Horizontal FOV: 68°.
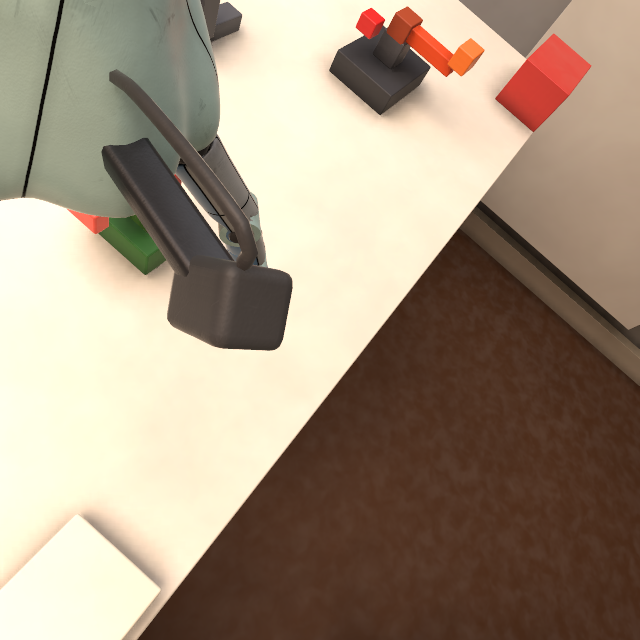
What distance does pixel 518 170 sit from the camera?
139.0 centimetres

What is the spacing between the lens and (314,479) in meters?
1.160

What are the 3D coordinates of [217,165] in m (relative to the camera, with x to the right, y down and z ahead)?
(-0.035, -0.053, 0.164)

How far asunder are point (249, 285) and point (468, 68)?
2.163 ft

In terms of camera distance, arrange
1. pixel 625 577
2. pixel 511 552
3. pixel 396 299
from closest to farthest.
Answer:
pixel 396 299, pixel 511 552, pixel 625 577

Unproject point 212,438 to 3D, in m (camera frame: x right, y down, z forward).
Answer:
(-0.092, 0.101, 0.406)

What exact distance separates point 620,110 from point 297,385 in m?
1.178

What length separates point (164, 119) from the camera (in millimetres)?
93

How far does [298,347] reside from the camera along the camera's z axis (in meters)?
0.475

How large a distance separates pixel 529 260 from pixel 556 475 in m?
0.728

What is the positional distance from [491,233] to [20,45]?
176.3 centimetres

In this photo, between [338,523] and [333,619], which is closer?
[333,619]

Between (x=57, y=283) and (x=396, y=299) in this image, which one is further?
(x=396, y=299)

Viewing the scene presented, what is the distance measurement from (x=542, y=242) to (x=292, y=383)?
1.296 meters

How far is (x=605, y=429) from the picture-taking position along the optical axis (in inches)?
62.69

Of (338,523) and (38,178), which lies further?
(338,523)

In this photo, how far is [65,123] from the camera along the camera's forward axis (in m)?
0.104

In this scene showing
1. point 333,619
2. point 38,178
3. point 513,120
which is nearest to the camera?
point 38,178

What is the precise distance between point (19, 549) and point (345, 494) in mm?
928

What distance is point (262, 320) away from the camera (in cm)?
9.9

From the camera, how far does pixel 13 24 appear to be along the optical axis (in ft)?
0.295

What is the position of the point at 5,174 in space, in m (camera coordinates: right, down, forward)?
(-0.073, -0.034, 0.111)

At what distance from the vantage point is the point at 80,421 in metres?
0.375
